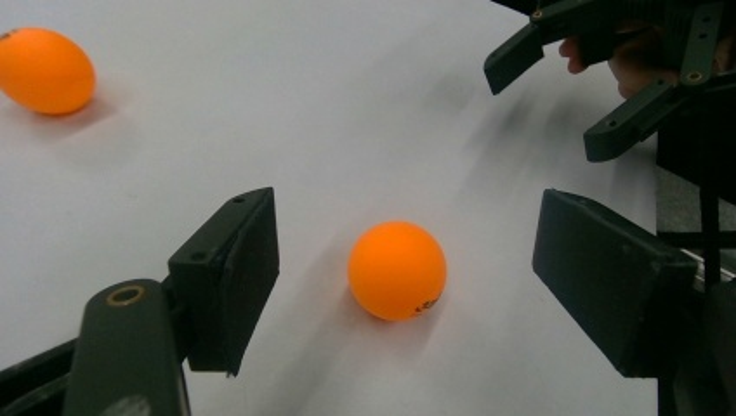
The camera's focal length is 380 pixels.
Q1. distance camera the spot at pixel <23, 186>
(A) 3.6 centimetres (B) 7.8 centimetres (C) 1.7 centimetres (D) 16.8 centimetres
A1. D

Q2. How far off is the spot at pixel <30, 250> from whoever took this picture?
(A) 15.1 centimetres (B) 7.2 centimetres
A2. A

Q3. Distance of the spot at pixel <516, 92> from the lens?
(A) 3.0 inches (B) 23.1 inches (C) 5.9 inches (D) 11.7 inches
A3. D

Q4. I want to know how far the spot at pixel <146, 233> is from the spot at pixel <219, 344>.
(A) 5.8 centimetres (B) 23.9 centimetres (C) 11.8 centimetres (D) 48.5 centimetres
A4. C

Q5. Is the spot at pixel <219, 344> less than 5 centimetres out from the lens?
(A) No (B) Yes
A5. A

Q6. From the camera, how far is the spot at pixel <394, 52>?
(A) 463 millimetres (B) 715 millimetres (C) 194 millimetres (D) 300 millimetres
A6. D

